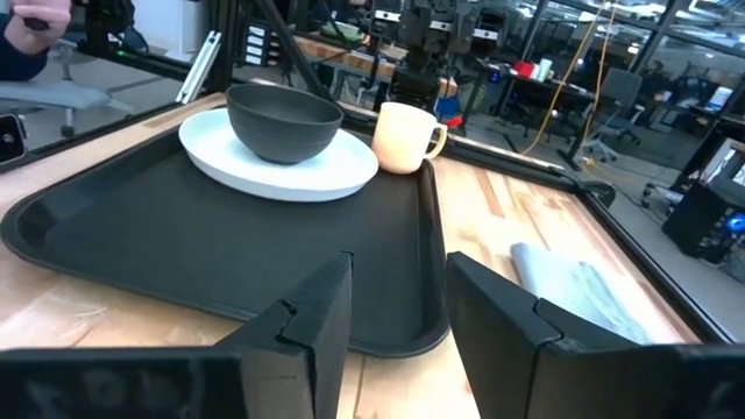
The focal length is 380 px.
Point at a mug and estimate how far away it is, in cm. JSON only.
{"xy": [408, 123], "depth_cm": 53.9}
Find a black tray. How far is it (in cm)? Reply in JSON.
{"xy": [137, 226], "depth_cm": 32.9}
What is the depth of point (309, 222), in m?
0.404
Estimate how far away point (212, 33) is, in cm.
66.7
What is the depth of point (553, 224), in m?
0.575
